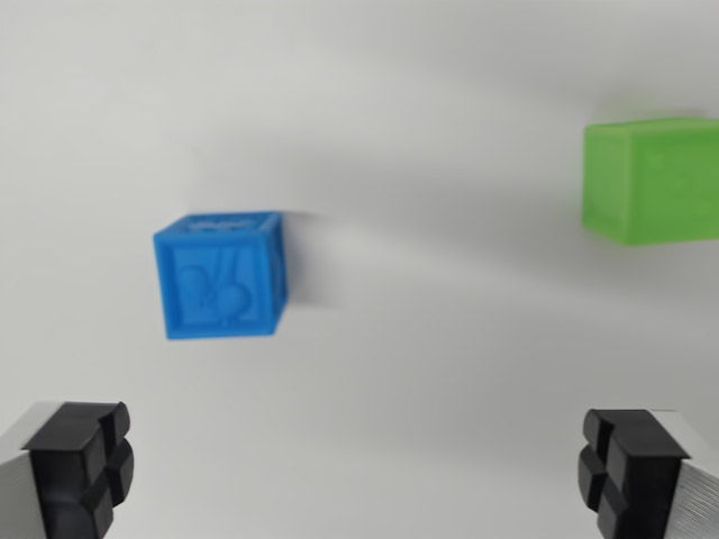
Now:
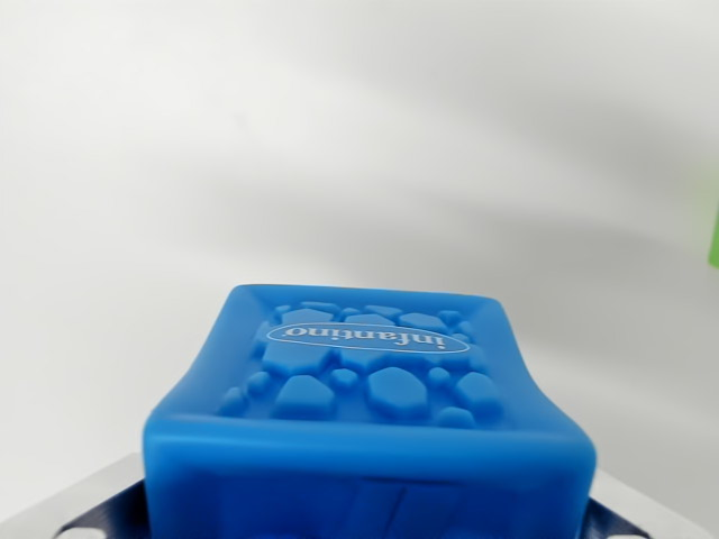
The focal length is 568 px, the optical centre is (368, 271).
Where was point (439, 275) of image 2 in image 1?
[371, 256]
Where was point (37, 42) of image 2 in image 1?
[38, 109]
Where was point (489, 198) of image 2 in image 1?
[401, 190]
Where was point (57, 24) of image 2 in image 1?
[52, 93]
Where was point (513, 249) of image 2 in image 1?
[427, 229]
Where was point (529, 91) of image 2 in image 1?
[420, 104]
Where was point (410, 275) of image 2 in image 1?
[348, 258]
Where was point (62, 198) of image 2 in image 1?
[69, 226]
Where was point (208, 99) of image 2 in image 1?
[172, 137]
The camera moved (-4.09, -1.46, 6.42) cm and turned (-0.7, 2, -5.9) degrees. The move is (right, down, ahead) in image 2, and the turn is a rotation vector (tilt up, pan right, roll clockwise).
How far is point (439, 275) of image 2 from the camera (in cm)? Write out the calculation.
Match in image 1: (371, 256)
Lens distortion: small
Corrected for the turn = (371, 256) rotated by (0.7, -2, 5.9) degrees = (353, 248)
Shift in x = 353 - 439 = -86 px
Pixels from centre = 353 - 368 = -15 px
Depth = (focal length × move right - pixels from centre × move ahead) / shift = (568 × (-4.09) - (-15) × 6.42) / (-86) = (-2323.12 - (-96.3)) / (-86) = -2226.82 / (-86) = 25.9 cm
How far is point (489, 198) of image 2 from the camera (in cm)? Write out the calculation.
Match in image 1: (401, 190)
Lens distortion: small
Corrected for the turn = (401, 190) rotated by (0.7, -2, 5.9) degrees = (390, 186)
Shift in x = 390 - 489 = -99 px
Pixels from centre = 390 - 368 = 22 px
Depth = (focal length × move right - pixels from centre × move ahead) / shift = (568 × (-4.09) - 22 × 6.42) / (-99) = (-2323.12 - 141.24) / (-99) = -2464.36 / (-99) = 24.9 cm
